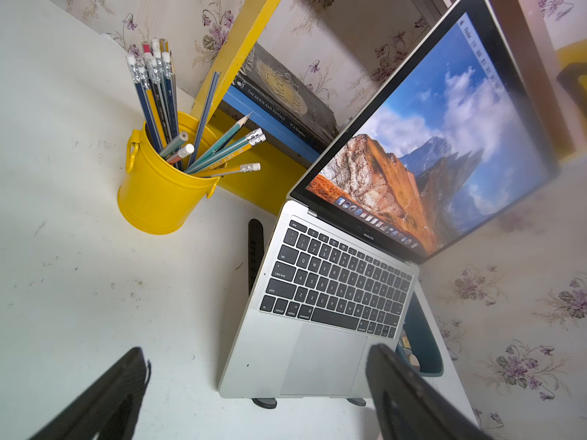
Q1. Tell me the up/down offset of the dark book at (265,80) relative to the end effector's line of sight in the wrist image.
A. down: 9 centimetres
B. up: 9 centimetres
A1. B. up: 9 centimetres

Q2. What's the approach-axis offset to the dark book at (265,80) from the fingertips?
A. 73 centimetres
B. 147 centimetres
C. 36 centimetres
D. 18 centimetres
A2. C. 36 centimetres

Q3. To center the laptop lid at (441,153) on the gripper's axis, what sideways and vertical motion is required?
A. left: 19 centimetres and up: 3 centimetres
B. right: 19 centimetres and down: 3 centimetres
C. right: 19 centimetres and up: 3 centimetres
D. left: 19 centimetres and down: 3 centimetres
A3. C. right: 19 centimetres and up: 3 centimetres

